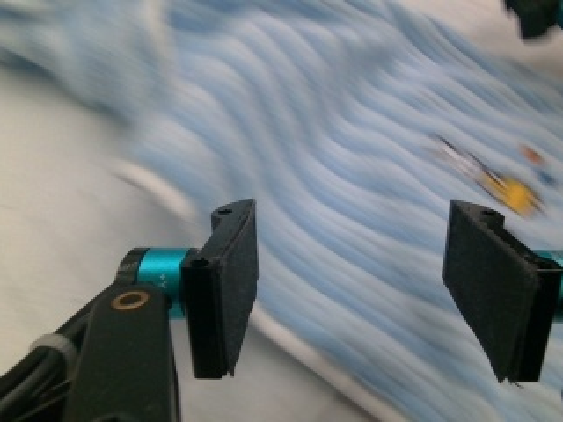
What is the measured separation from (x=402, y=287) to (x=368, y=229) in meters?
0.030

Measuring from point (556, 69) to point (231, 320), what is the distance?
1.040 ft

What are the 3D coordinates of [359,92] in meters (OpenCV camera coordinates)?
(0.047, -0.071, 0.224)

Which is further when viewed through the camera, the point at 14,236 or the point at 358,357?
the point at 14,236

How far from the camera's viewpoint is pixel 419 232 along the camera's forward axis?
0.168 meters

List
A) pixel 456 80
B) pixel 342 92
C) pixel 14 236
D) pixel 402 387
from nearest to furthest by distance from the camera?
pixel 402 387, pixel 14 236, pixel 342 92, pixel 456 80

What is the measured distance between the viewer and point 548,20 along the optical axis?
0.717 feet

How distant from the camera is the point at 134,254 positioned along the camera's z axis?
0.268 ft

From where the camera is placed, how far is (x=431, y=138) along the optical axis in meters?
0.210

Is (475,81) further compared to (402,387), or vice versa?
(475,81)

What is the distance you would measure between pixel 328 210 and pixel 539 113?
169 millimetres

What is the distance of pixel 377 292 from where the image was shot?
149 millimetres

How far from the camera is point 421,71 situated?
252 millimetres

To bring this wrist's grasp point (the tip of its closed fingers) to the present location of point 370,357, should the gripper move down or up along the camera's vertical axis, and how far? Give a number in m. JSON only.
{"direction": "down", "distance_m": 0.045}

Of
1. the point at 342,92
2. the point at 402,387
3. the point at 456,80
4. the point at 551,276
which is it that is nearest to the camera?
the point at 551,276

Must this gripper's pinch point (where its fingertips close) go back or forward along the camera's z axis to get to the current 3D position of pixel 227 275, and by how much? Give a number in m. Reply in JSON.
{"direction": "back", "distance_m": 0.037}

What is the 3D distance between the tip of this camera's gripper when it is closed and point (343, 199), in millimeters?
68

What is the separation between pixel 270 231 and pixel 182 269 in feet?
0.308

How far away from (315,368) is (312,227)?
0.195 feet

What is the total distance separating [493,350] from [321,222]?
10.2cm

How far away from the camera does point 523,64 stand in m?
0.270

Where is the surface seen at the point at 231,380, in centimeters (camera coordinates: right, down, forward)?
(-1.6, 5.6, 12.8)

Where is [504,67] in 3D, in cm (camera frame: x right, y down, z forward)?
(16.3, -10.5, 26.4)

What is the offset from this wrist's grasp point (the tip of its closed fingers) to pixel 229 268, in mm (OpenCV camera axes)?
(-30, 4, -35)

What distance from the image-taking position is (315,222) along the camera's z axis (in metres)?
0.169

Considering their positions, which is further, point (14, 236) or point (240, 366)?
point (14, 236)

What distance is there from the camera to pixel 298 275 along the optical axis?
0.152 meters
